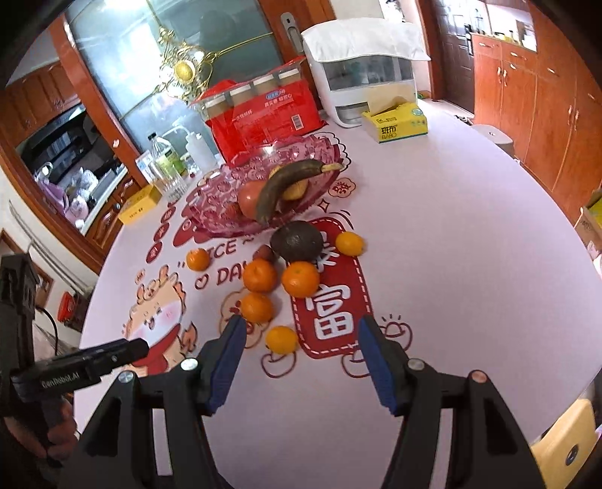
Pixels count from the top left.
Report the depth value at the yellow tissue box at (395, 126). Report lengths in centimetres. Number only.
40.9
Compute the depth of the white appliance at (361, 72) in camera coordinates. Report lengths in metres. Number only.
0.402
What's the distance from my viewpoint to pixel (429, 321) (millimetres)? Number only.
220
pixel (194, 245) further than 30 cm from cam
yes
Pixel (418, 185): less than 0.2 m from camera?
no
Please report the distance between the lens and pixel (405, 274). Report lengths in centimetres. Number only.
26.2
